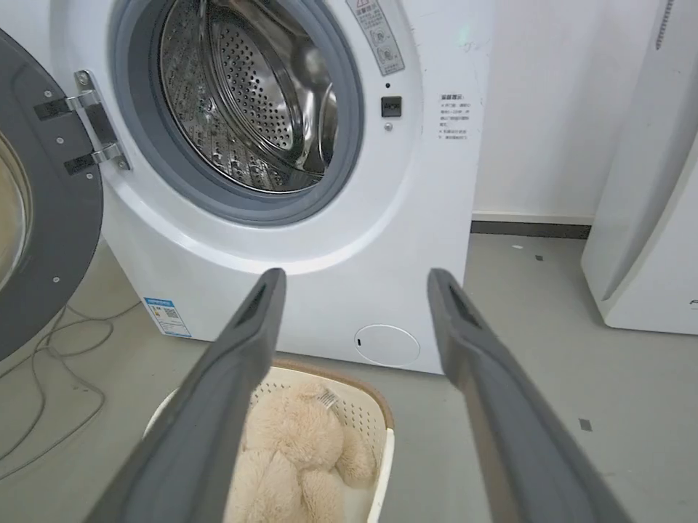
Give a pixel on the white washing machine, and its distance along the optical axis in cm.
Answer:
(337, 290), 56.7 cm

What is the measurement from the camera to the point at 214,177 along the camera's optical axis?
0.59 metres

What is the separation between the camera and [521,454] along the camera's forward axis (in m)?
0.06

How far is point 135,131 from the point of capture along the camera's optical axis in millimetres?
498

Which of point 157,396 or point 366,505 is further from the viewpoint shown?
point 157,396

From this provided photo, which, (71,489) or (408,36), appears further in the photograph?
(71,489)

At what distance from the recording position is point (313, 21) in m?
0.36

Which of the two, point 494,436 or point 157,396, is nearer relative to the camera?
point 494,436

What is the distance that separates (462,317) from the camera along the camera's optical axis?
0.10 metres

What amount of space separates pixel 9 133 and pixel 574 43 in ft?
3.12

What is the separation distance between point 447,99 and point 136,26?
37.9cm

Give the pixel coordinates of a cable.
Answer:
(30,406)

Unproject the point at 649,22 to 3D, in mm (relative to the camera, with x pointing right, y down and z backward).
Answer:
(576, -457, -647)

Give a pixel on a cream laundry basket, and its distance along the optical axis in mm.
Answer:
[373,414], 489 mm

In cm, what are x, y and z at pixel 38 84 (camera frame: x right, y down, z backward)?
(-38.0, -21.7, -42.0)

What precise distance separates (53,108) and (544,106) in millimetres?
895

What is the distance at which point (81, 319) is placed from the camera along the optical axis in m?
0.90

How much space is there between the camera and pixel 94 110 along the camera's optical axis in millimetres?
482

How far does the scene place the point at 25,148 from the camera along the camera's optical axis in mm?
418

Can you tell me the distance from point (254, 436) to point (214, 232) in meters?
0.31
